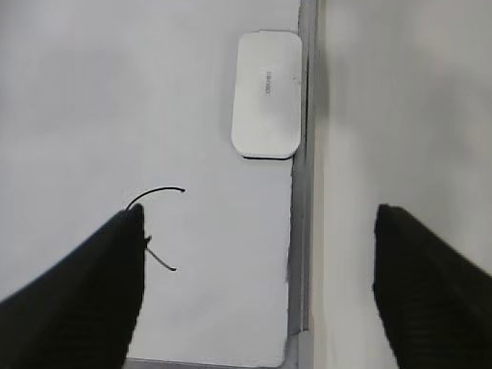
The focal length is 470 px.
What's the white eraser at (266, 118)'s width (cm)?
Around 6.0 cm
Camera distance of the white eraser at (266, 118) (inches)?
Around 16.5 in
